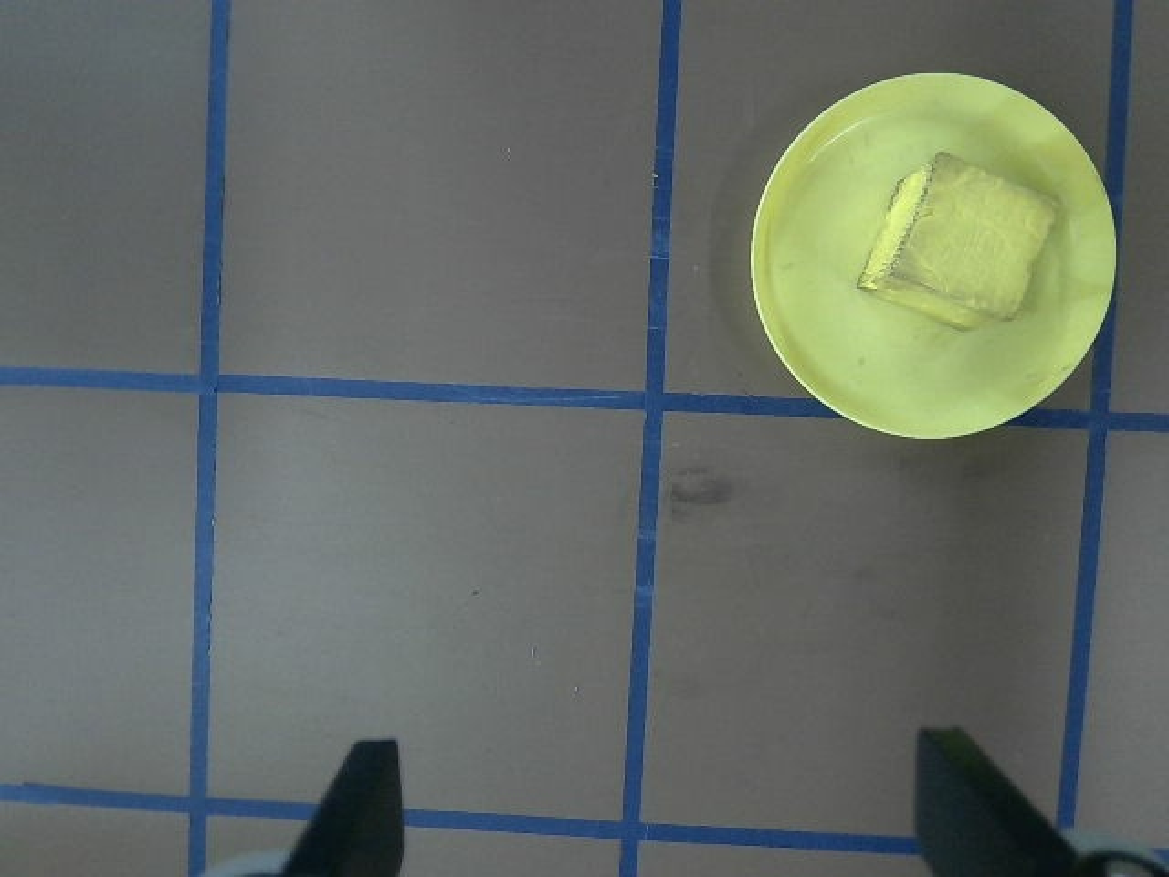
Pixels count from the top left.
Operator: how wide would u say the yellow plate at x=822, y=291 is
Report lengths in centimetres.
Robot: Maybe 18.5 cm.
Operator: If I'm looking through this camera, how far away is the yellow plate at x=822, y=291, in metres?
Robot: It's about 0.448 m away.
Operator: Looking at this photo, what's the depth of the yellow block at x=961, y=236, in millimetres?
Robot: It's about 383 mm away.
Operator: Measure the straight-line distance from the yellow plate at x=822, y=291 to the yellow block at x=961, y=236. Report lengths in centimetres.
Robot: 8.0 cm or so.
